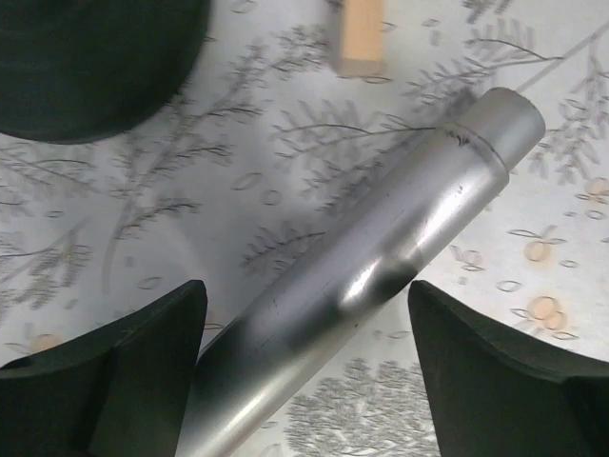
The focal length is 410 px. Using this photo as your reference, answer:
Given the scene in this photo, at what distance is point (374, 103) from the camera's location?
153mm

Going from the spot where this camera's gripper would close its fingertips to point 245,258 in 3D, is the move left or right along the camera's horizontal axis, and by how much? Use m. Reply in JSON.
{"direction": "left", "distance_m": 0.025}

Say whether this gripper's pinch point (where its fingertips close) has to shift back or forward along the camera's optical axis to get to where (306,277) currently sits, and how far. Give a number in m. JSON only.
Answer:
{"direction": "back", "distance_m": 0.019}

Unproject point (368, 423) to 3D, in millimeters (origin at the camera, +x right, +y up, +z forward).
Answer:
(27, -82, 170)

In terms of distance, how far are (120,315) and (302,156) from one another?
0.096 m

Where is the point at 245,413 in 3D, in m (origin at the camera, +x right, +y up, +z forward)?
(-0.018, -0.058, 0.127)

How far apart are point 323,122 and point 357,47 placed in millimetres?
32

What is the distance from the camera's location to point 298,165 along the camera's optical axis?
15.6 centimetres

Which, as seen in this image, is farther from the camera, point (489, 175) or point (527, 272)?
point (527, 272)

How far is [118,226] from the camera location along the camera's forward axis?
0.160m

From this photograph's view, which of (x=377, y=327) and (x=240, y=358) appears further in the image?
(x=377, y=327)

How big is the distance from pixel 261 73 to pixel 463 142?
0.251 ft

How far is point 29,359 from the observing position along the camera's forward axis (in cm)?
8.1

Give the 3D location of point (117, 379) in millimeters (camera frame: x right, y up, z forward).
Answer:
(-36, -29, 80)

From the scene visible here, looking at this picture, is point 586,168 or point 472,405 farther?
point 586,168

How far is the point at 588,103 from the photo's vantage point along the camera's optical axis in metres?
0.151

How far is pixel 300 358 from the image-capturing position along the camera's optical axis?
12.8 centimetres

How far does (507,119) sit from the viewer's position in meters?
0.130

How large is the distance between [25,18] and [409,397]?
0.195 m

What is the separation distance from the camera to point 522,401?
6.8 cm

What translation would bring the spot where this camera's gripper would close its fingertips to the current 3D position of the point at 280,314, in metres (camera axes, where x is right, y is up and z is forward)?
(-0.010, -0.007, -0.021)

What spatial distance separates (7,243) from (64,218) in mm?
25

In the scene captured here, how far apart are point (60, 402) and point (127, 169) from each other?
0.111m

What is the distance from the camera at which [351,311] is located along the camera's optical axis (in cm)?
12.8

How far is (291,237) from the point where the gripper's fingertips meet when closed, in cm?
2.1

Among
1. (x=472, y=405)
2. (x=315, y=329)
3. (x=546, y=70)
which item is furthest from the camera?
(x=546, y=70)

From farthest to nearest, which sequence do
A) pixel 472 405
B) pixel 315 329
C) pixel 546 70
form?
1. pixel 546 70
2. pixel 315 329
3. pixel 472 405
